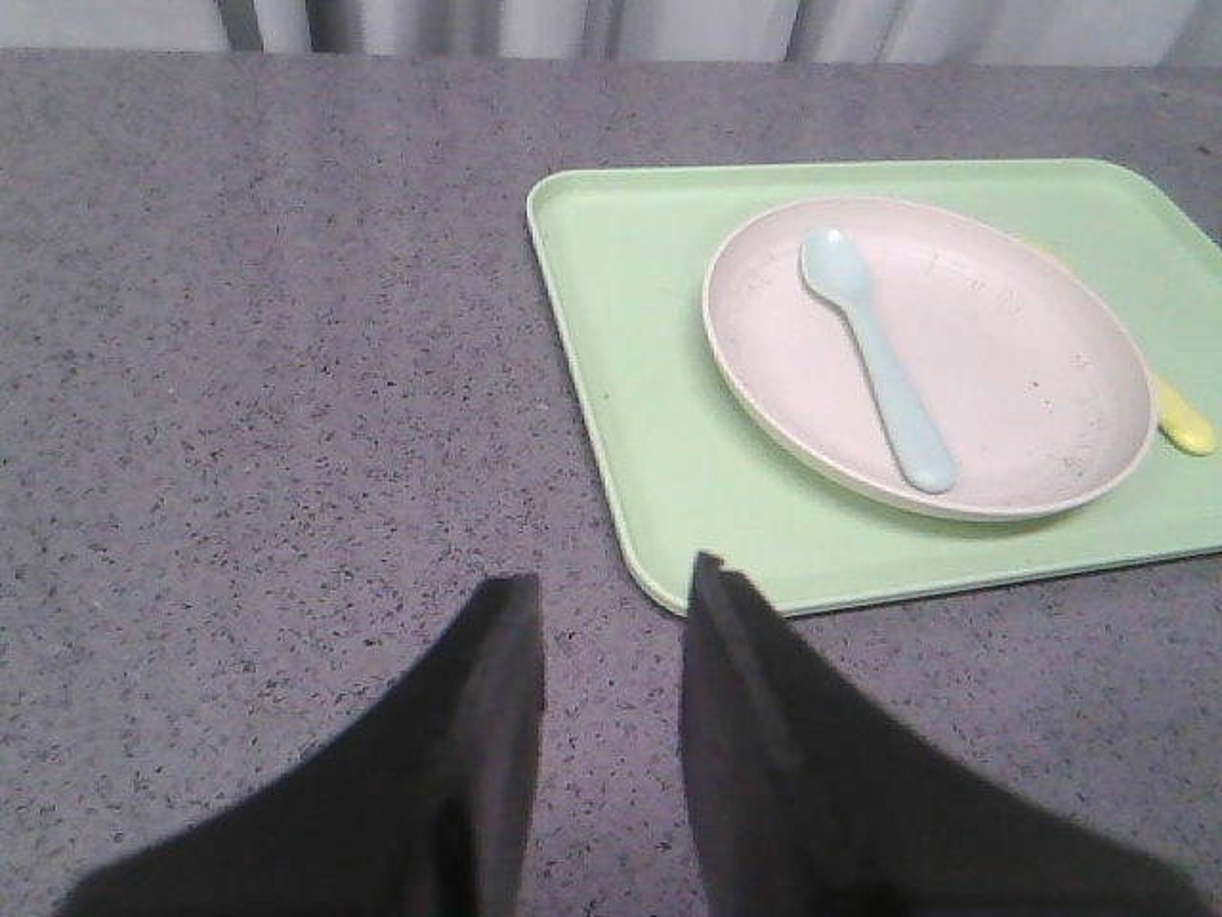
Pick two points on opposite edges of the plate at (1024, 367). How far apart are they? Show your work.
Real size ≈ 19.4 cm
Edge pixels: (707, 276), (1147, 445)
Apparent size = √((1147 − 707)² + (445 − 276)²) = 471 px
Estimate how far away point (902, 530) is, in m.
0.370
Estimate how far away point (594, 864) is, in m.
0.274
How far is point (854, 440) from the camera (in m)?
0.393
